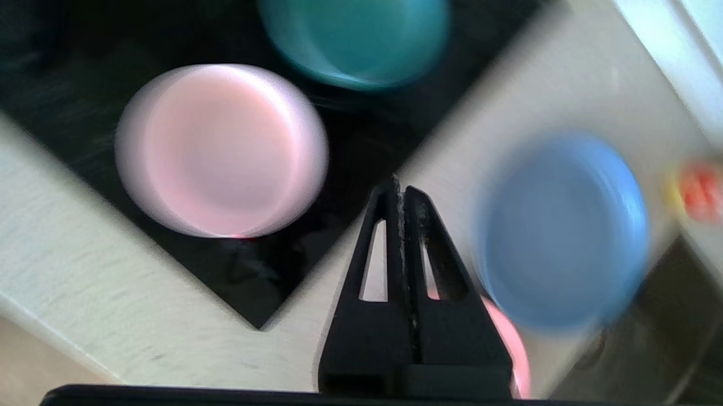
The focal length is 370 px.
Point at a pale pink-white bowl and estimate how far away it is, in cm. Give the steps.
Pixel: (221, 149)
Opposite edges: (114, 151), (328, 151)
Apparent size = 328 − 114 = 214 px
True size ≈ 17.2 cm
Distance from the camera = focal length × true size / apparent size = 370 × 17.2 / 214 = 29.7 cm
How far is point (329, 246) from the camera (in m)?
0.34
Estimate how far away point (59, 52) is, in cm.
27.9
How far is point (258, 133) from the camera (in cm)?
30.8
